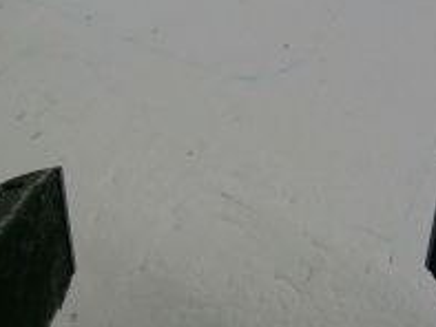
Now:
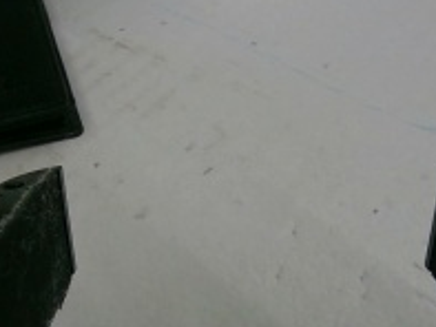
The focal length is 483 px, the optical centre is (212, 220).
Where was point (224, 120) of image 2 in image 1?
[55, 89]
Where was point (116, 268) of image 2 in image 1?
out of view
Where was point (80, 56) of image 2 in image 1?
out of view
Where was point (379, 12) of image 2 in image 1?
out of view
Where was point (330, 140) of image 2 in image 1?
[154, 96]
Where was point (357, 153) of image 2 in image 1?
[178, 105]
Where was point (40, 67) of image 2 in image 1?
out of view
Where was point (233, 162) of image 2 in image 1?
[61, 125]
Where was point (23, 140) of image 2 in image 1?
out of view
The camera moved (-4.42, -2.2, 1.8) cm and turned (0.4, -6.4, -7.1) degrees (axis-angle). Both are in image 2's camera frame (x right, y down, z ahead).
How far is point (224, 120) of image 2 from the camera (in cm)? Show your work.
In image 1: (55, 89)
Lens distortion: small
Without the rotation = (55, 89) rotated by (-0.4, 6.4, 7.1) degrees = (129, 82)
Shift in x = 129 - 224 = -95 px
Pixels from centre = 129 - 212 = -83 px
Depth = (focal length × move right - pixels from centre × move ahead) / shift = (483 × (-4.42) - (-83) × 1.8) / (-95) = (-2134.86 - (-149.4)) / (-95) = -1985.46 / (-95) = 20.9 cm
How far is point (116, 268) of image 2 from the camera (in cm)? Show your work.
In image 1: out of view, so can't triangulate
Depth by eye ≈ 16.4 cm
